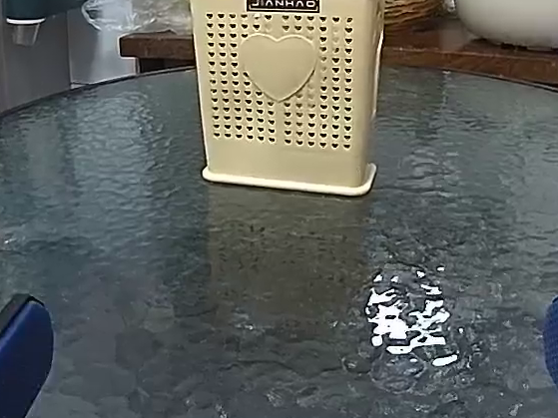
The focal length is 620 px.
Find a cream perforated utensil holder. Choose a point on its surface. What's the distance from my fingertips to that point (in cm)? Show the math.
Where the fingertips would meet: pixel (300, 290), depth ≈ 12.9 cm
Cream perforated utensil holder: pixel (287, 62), depth ≈ 44.3 cm
Forward = object depth − fingertip depth = 44.3 − 12.9 = 31.4 cm
Right of the fingertips ≈ -0.6 cm
Down from the fingertips ≈ -7.9 cm
Distance = √(forward² + right² + down²) = √(31.4² + (-0.6)² + (-7.9)²) = 32.4 cm
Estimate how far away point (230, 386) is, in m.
0.268
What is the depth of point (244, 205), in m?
0.454
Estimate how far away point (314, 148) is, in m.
0.464
